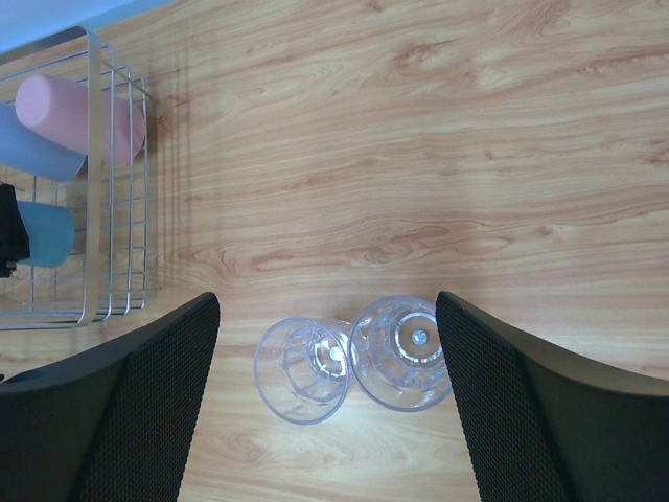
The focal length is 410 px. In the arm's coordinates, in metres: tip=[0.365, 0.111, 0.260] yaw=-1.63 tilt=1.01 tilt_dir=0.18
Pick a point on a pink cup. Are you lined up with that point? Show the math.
Pink cup: at (52, 104)
Going straight down, the gripper lands at: (423, 296)
Gap right in the image ≈ -0.323 m
Gap up in the image ≈ 0.181 m
Image right, in the arm's axes = (cos(yaw), sin(yaw)) = (cos(-1.63), sin(-1.63)) = (-0.059, -0.998)
Image up, in the arm's axes = (-sin(yaw), cos(yaw)) = (0.998, -0.059)
Move = gap right * image right + gap up * image up = -0.323 * (-0.059, -0.998) + 0.181 * (0.998, -0.059) = (0.200, 0.312) m
New position = tip + move = (0.365, 0.111) + (0.200, 0.312) = (0.565, 0.423) m
Distance to move = sqrt(0.200^2 + 0.312^2) = 0.371 m
Lined up (within 0.02 m)? 0.371 >= 0.02, so no
